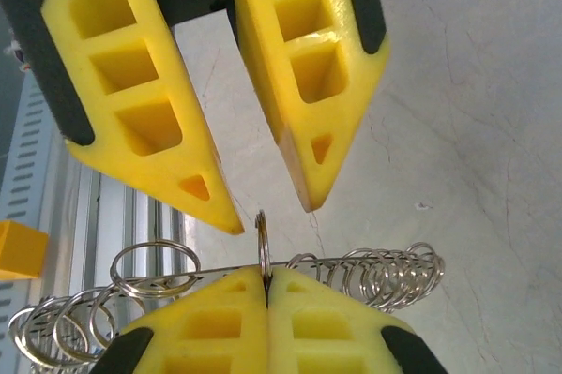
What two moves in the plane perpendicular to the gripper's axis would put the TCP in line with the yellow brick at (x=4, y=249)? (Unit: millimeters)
Left: 167 mm, down: 88 mm

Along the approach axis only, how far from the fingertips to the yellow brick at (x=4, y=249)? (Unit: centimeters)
About 11.3 cm

